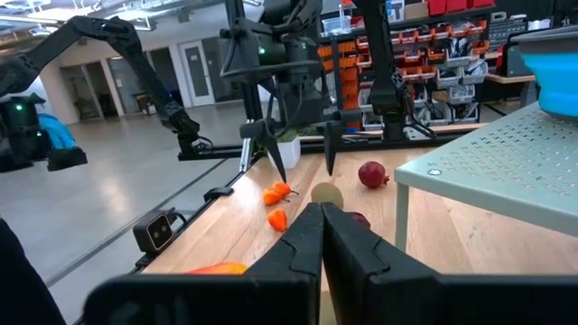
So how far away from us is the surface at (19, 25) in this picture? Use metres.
4.245
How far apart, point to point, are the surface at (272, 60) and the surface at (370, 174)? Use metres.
0.271
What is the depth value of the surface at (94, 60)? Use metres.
4.607
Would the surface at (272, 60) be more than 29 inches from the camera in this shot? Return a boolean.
False
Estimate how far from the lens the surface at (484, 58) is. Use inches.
78.8
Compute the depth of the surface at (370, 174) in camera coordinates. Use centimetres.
52.5
